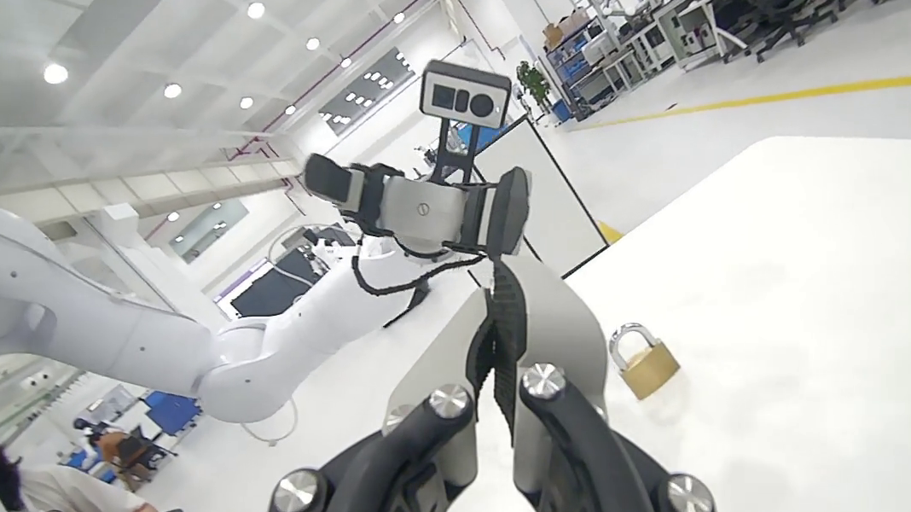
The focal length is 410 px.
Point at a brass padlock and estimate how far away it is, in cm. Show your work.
Location: (645, 361)
Opposite edges: (619, 373), (662, 341)
Size in the image = √((662 - 619)² + (373 - 341)²) = 54 px
Real size ≈ 4.4 cm
Distance from the camera = focal length · real size / size in the image = 410 · 4.4 / 54 = 33.4 cm
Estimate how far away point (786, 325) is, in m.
0.305
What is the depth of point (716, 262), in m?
0.426
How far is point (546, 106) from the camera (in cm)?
676.0
